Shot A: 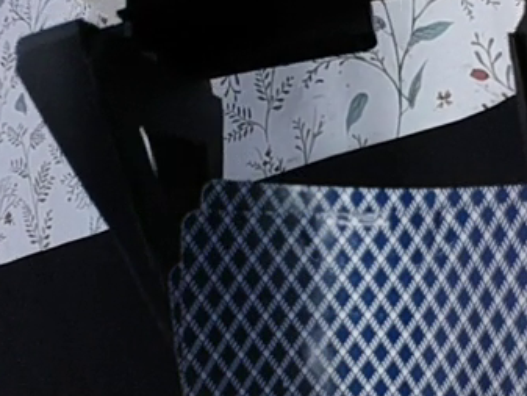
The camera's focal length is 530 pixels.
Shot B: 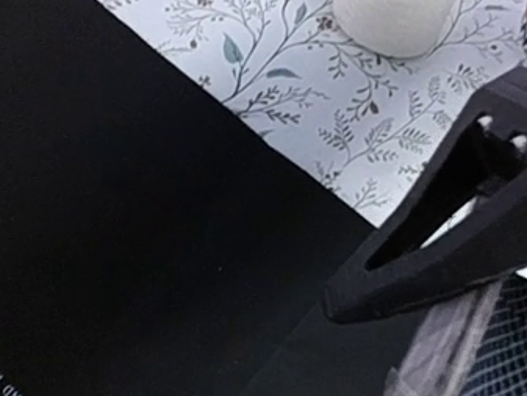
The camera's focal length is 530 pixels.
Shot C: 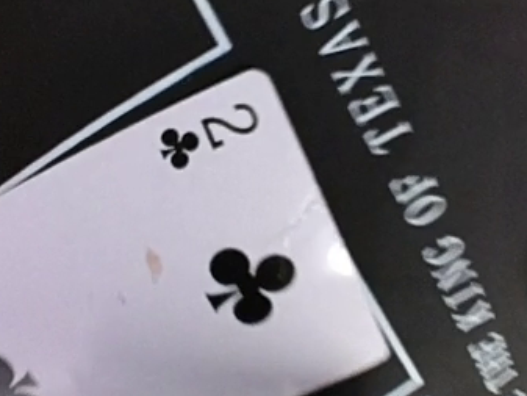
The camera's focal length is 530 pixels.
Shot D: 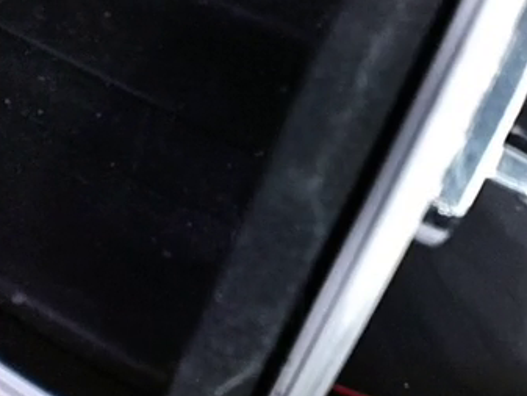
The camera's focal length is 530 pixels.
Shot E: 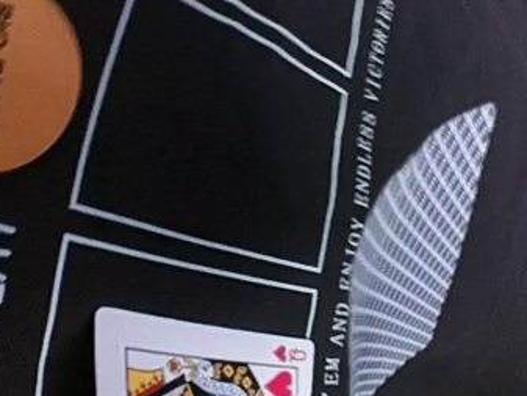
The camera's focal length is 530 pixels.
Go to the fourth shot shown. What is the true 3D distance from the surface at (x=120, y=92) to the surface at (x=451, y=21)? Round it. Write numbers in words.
Two inches.
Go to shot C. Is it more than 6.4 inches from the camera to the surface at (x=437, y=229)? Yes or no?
No.
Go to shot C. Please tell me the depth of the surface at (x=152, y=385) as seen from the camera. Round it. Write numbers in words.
Four inches.
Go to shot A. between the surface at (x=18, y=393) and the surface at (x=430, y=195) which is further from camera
The surface at (x=18, y=393).
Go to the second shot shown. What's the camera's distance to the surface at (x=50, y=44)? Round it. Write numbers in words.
Fifteen inches.
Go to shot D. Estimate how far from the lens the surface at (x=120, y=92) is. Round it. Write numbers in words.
Three inches.
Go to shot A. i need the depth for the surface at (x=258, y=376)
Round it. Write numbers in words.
Three inches.
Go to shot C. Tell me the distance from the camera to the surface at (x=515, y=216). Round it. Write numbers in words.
Four inches.
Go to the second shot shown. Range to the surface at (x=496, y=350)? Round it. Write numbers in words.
Four inches.
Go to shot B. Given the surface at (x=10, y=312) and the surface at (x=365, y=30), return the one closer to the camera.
The surface at (x=10, y=312).
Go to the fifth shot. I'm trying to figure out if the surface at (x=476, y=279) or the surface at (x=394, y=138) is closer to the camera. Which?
The surface at (x=394, y=138).
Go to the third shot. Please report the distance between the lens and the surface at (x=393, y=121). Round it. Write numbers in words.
Three inches.
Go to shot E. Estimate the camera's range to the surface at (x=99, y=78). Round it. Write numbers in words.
Five inches.
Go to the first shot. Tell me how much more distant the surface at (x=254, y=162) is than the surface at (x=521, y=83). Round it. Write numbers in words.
Nine inches.
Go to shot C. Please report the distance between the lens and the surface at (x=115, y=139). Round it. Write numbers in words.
Three inches.
